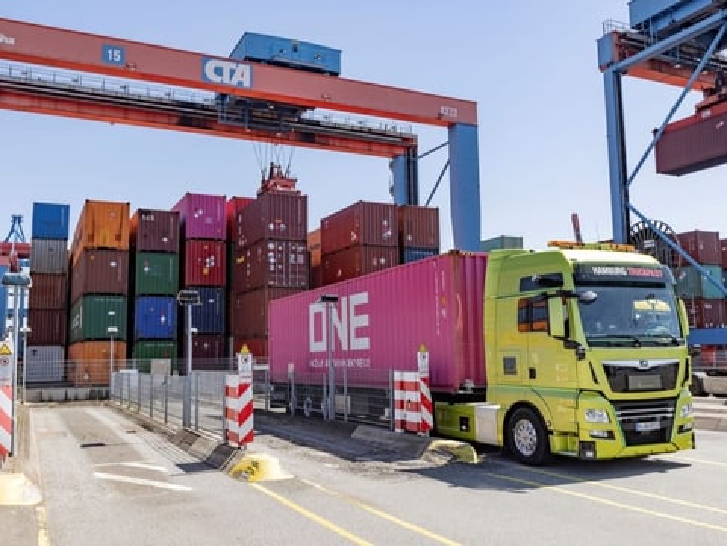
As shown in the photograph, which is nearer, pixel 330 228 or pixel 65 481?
pixel 65 481

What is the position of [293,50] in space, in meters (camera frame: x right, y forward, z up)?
(-2.81, 27.60, 8.85)

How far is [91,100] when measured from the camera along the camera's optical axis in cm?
2624

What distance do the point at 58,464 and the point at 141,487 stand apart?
9.28 feet

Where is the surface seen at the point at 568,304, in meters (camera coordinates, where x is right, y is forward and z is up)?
(2.81, 9.49, -0.43)

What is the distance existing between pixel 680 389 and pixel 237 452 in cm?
633

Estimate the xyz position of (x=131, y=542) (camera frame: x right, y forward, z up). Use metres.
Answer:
(-2.06, 6.12, -2.38)

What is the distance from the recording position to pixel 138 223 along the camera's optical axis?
104 ft

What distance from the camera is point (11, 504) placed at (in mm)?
7491

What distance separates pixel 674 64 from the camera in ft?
106

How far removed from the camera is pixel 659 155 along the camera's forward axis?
3394 centimetres

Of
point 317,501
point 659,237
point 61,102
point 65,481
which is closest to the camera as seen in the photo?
point 317,501

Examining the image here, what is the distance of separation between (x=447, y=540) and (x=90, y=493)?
4762 mm

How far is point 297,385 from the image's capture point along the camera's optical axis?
56.8 ft

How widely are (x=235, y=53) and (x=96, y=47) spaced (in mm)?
6359

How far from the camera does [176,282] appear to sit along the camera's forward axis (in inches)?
1263

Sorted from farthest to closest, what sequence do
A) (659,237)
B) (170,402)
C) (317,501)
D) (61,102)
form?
(659,237)
(61,102)
(170,402)
(317,501)

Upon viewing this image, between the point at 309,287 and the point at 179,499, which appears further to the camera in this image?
the point at 309,287

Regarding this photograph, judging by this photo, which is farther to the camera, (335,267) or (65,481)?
(335,267)

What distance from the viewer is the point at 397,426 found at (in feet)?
40.2

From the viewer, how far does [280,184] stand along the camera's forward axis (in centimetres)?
3337

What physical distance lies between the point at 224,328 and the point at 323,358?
1692 centimetres

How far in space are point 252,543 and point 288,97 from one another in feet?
74.6
